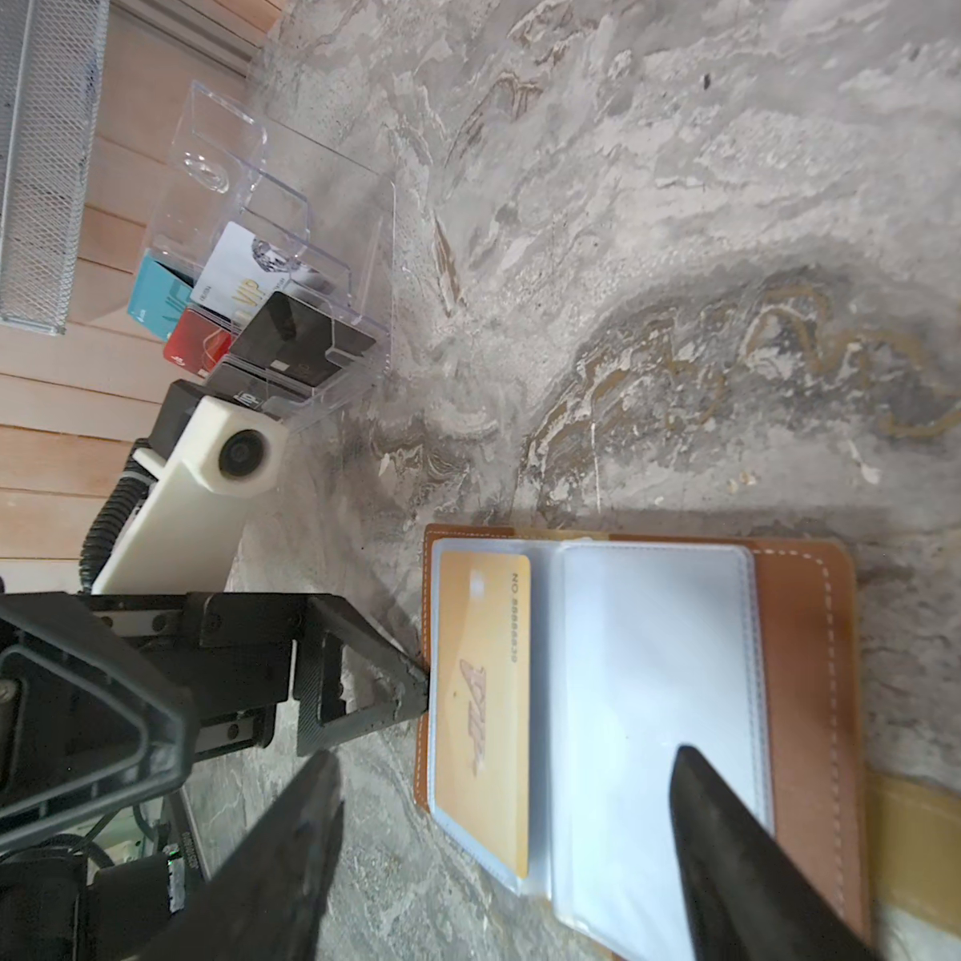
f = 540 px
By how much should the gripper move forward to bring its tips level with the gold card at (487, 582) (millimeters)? 83 millimetres.
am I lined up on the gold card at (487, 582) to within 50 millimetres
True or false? True.
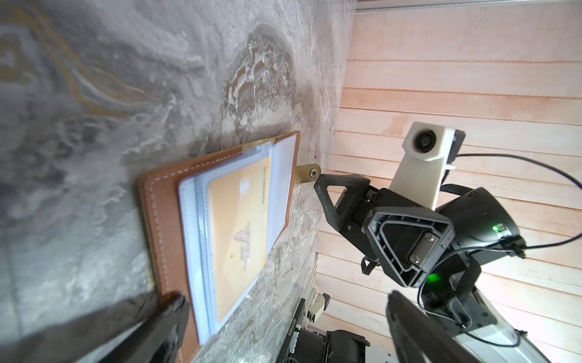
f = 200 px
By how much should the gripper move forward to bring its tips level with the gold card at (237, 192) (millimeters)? 38 millimetres.
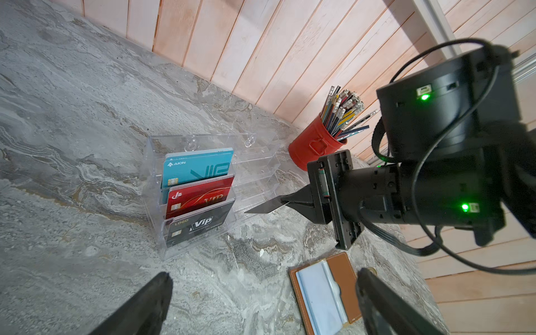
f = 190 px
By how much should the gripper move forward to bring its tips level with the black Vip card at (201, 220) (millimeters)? 130 millimetres.
